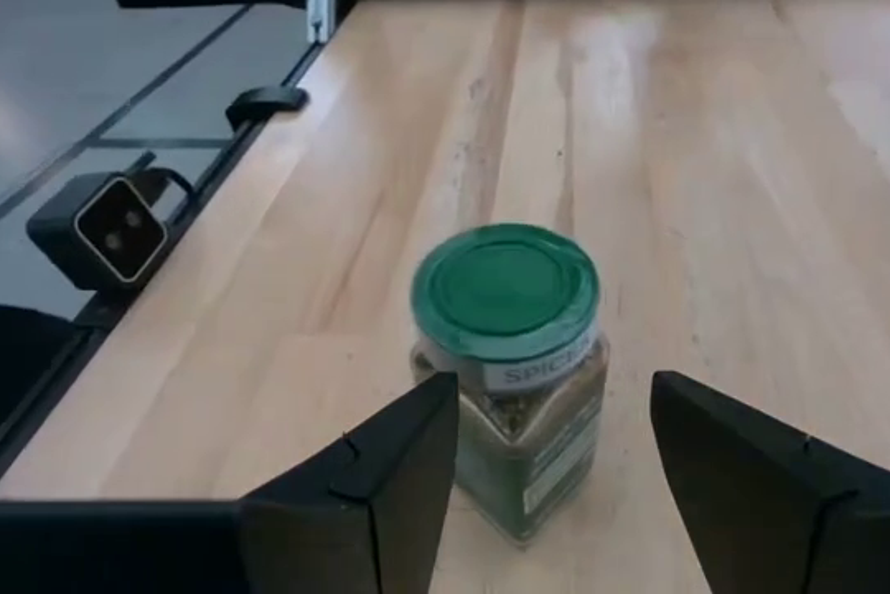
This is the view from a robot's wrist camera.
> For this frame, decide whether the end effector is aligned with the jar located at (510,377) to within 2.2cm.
Yes
